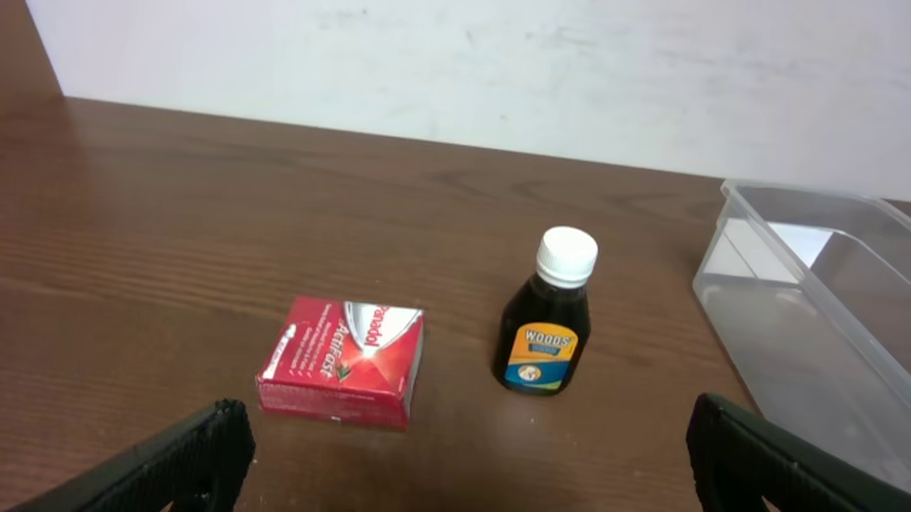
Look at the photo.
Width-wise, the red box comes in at eight centimetres.
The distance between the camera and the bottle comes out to twenty-six centimetres.
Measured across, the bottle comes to four centimetres.
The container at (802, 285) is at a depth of twenty-eight centimetres.
